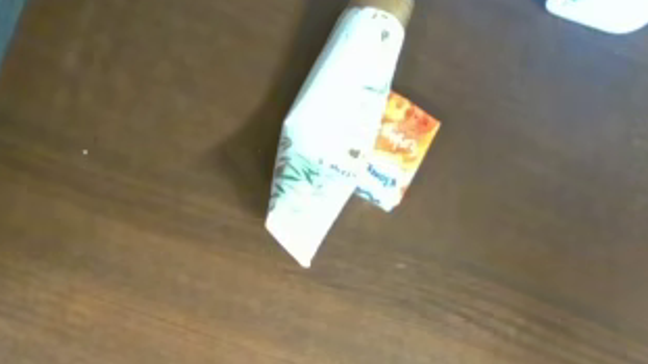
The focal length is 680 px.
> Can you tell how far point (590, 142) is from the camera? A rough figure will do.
61 cm
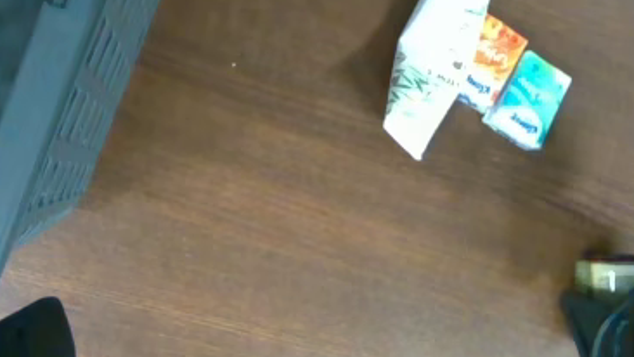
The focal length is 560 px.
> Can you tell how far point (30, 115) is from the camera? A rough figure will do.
21 cm
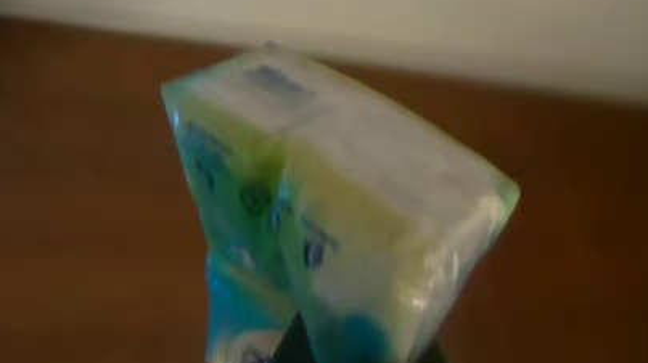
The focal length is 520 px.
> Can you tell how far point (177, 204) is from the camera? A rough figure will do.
27 cm
